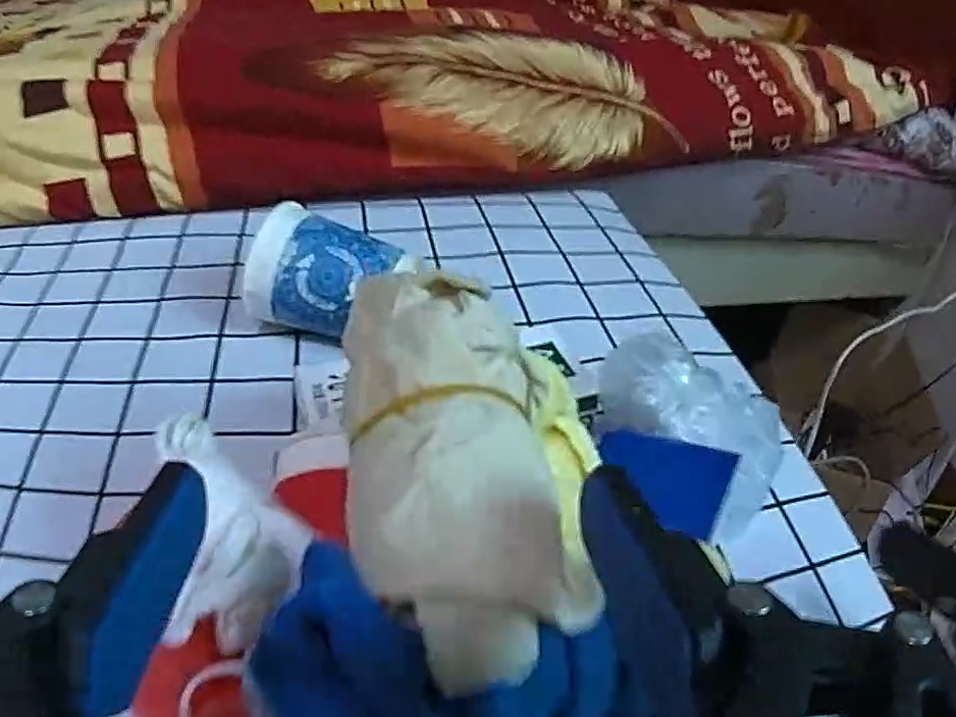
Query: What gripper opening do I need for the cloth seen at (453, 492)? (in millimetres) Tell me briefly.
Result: A grasp on the cloth seen at (453, 492) requires a jaw opening of about 46 mm.
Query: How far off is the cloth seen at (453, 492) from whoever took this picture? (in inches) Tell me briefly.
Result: Seen from the camera, the cloth seen at (453, 492) lies at a depth of 4.8 in.
